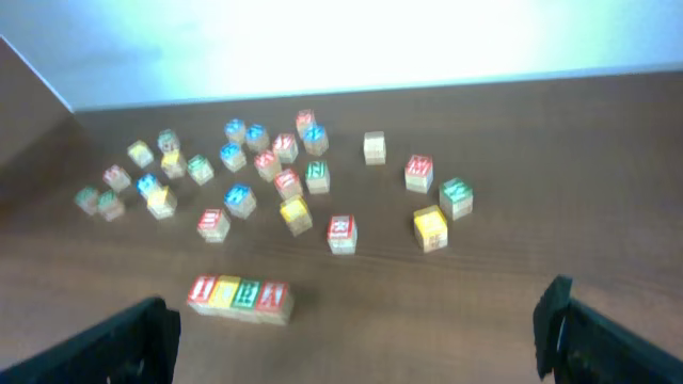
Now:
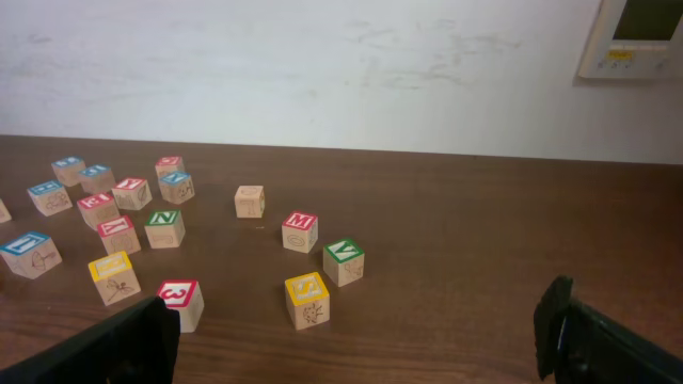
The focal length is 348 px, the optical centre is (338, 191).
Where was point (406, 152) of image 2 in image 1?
[513, 80]
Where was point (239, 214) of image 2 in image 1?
[368, 162]
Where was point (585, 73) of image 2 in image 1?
out of view
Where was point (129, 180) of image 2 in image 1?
[281, 140]
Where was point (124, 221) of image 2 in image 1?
[291, 176]
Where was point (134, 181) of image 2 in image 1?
[286, 141]
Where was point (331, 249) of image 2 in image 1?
[446, 192]
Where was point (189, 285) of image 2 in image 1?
[348, 221]
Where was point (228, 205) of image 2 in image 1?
[358, 154]
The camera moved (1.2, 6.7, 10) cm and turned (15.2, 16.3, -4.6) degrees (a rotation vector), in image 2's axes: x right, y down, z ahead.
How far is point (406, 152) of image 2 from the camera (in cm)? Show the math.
Same point in image 1: (513, 80)
Lens distortion: small
With the camera's turn undone = (513, 80) rotated by (-15.2, -16.3, 4.6) degrees = (401, 190)
Parallax in y = 190 − 152 = 38 px
Pixels from centre = 190 − 191 = -1 px
Depth = (focal length × move down − pixels from centre × move ahead) ÷ parallax = (348 × 6.7 − (-1) × 10) ÷ 38 = (2331.6 − (-10)) ÷ 38 = 2341.6 ÷ 38 = 61.6 cm
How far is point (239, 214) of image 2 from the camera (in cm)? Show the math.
Same point in image 1: (368, 162)
Lens distortion: small
With the camera's turn undone = (368, 162) rotated by (-15.2, -16.3, 4.6) degrees = (266, 254)
Parallax in y = 254 − 214 = 40 px
Pixels from centre = 254 − 191 = 63 px
Depth = (focal length × move down − pixels from centre × move ahead) ÷ parallax = (348 × 6.7 − 63 × 10) ÷ 40 = (2331.6 − 630) ÷ 40 = 1701.6 ÷ 40 = 42.5 cm
